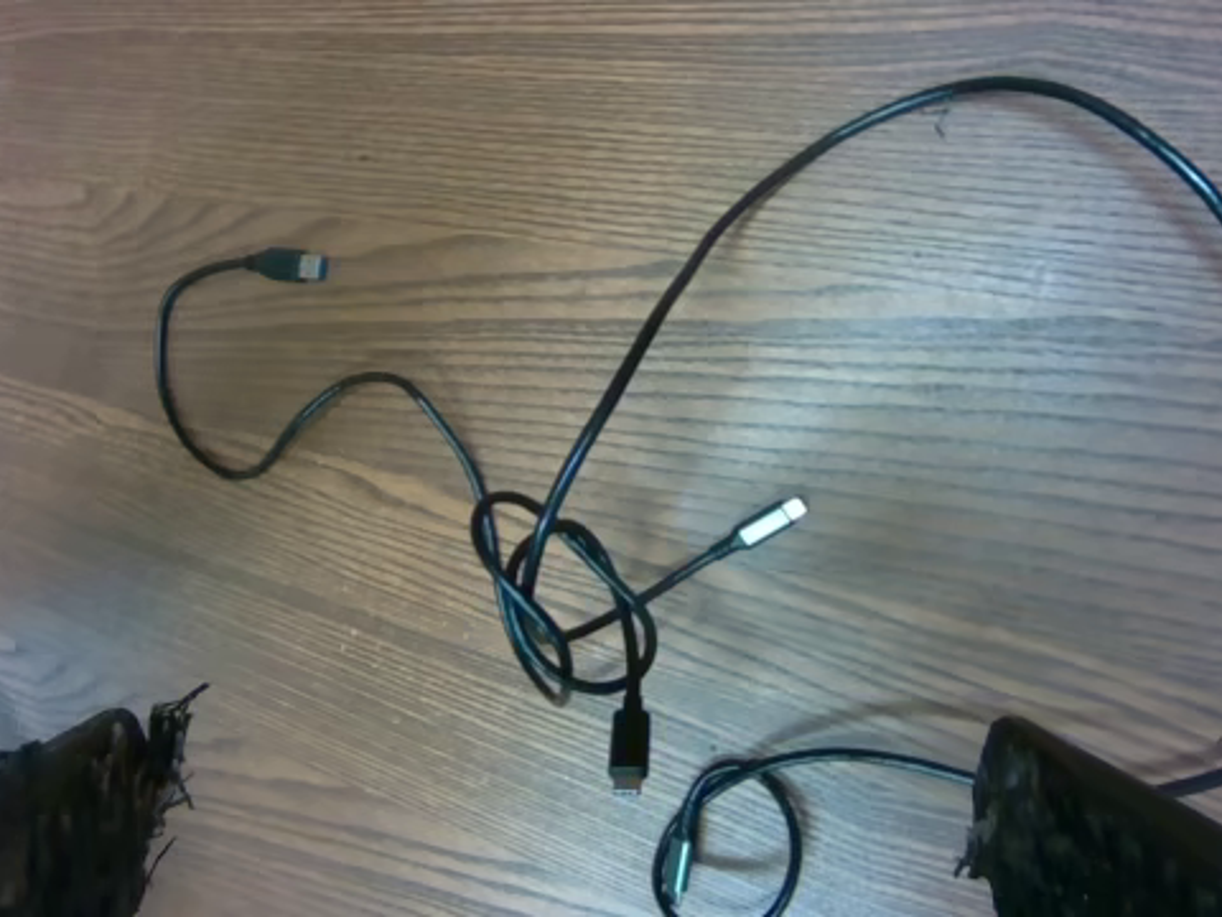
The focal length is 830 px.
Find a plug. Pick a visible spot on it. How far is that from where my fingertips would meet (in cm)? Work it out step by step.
Where the fingertips would meet: at (576, 757), depth ~ 9.5 cm
Plug: at (632, 727), depth ~ 25.8 cm
Forward = object depth - fingertip depth = 25.8 - 9.5 = 16.3 cm
Right of the fingertips ~ 1.7 cm
Down from the fingertips ~ 5.0 cm
Distance = sqrt(forward**2 + right**2 + down**2) = sqrt(16.3**2 + 1.7**2 + 5.0**2) = 17.1 cm
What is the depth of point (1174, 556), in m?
0.286
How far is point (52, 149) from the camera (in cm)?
49.0
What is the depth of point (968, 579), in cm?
31.1
